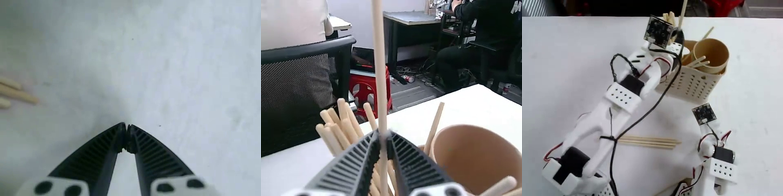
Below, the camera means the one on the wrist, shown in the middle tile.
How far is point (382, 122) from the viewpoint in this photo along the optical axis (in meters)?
0.123

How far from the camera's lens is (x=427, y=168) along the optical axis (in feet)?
0.297

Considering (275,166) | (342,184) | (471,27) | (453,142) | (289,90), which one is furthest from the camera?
(471,27)

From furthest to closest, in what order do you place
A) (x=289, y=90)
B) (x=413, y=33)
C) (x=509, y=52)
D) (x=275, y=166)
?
(x=413, y=33), (x=509, y=52), (x=289, y=90), (x=275, y=166)

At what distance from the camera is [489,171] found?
18.1cm

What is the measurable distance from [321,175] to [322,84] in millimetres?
552

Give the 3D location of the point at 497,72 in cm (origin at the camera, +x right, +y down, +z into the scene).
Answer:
(85.9, -21.4, 150.1)

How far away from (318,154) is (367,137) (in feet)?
0.974

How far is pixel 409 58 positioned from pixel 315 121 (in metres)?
2.022

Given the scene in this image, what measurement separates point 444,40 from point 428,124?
5.835ft

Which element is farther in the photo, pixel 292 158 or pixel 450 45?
pixel 450 45

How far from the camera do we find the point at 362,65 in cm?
135.4

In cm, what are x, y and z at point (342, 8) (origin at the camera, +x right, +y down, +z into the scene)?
(-46.5, -85.8, 176.4)

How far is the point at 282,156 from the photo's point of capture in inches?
14.18

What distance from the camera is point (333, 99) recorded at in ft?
2.159

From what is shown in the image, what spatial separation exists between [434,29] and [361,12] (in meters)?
0.964

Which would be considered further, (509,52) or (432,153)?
(509,52)

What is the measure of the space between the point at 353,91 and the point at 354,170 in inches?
64.31

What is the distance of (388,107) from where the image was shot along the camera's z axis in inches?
62.06

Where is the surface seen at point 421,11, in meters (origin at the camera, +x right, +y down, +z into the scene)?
(0.385, -1.104, 2.346)

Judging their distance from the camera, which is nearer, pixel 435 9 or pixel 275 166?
pixel 275 166

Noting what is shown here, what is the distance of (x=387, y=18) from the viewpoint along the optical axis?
2.063 m

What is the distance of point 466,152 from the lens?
18.9 centimetres
